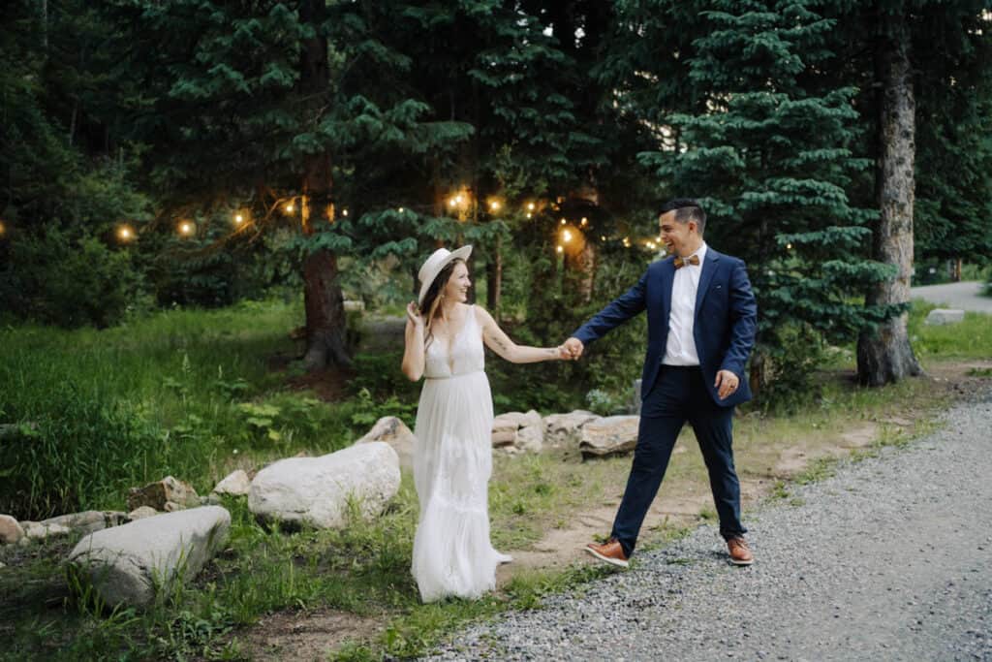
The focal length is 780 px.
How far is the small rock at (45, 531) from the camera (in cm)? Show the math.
Edge pixels: (23, 530), (70, 529)
Real span ≈ 35.7 cm
Span in pixels = √((70 - 23)² + (530 - 529)²) = 47 px
Depth = focal length · real span / span in pixels = 780 · 35.7 / 47 = 592.5 cm
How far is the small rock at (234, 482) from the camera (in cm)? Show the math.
Edge pixels: (214, 486), (250, 486)
Real span ≈ 31.6 cm
Span in pixels = 250 - 214 = 36 px
Depth = focal length · real span / span in pixels = 780 · 31.6 / 36 = 684.7 cm
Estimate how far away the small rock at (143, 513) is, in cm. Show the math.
Edge pixels: (128, 517), (157, 510)
Real span ≈ 24.3 cm
Span in pixels = √((157 - 128)² + (517 - 510)²) = 30 px
Depth = focal length · real span / span in pixels = 780 · 24.3 / 30 = 631.8 cm
